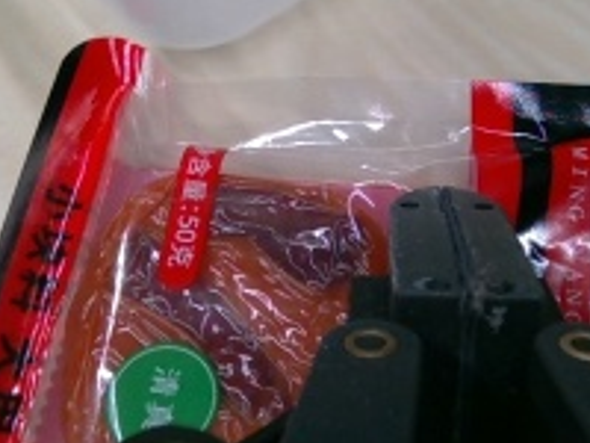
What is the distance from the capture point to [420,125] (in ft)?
0.413

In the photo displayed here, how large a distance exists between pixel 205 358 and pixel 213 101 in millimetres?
69

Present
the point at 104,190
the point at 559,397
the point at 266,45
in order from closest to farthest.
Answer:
the point at 559,397
the point at 104,190
the point at 266,45

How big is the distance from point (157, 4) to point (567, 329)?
0.129 meters

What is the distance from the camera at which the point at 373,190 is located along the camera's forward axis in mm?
118

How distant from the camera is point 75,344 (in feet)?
0.334

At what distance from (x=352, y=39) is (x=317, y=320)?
0.079 metres

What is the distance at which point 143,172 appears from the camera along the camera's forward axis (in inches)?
4.97

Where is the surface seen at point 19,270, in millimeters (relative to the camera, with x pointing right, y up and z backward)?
(-47, -8, -117)

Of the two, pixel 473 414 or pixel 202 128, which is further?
pixel 202 128

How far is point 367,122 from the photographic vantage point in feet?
0.430

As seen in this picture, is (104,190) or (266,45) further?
(266,45)

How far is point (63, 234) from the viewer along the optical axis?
0.114 m

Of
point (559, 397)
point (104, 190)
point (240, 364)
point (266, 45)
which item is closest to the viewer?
point (559, 397)

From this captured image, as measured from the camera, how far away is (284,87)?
15.0 cm

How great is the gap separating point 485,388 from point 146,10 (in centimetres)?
12.7

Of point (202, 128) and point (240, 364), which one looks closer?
point (240, 364)

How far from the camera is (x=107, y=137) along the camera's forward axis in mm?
127

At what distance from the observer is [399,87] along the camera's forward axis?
0.446 feet

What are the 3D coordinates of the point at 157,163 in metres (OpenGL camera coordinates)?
(-0.026, 0.011, -0.128)

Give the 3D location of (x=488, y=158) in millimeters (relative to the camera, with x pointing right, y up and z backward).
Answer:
(36, 12, -114)
